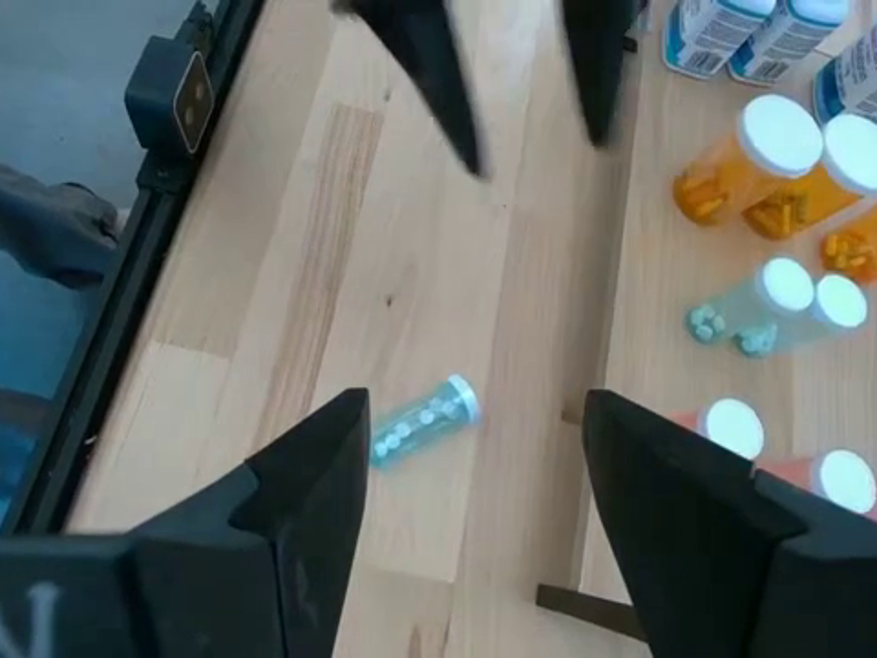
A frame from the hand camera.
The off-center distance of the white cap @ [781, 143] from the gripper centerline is 174 mm to the right.
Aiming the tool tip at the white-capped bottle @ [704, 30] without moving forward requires 166 mm to the right and 101 mm up.
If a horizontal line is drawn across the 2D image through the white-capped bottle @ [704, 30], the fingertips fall below it.
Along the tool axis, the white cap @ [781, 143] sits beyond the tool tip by 215 mm.
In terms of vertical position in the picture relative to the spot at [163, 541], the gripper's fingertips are further up.
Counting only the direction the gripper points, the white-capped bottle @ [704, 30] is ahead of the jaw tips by 303 mm.
